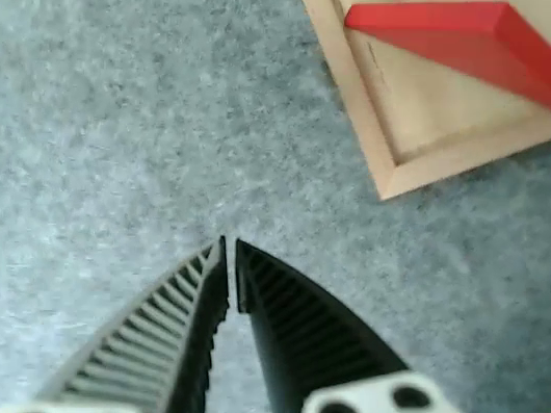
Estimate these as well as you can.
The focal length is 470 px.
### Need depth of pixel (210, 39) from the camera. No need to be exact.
About 19 centimetres from the camera.

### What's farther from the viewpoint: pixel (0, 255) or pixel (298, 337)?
Pixel (0, 255) is farther.

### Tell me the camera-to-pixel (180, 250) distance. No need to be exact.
About 21 centimetres from the camera.

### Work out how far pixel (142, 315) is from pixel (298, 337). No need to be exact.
Somewhere around 3 centimetres.

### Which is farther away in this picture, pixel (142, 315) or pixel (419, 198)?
Pixel (419, 198).

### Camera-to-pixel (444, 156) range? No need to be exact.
18 centimetres.

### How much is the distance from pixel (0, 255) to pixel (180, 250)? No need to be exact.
Just about 9 centimetres.

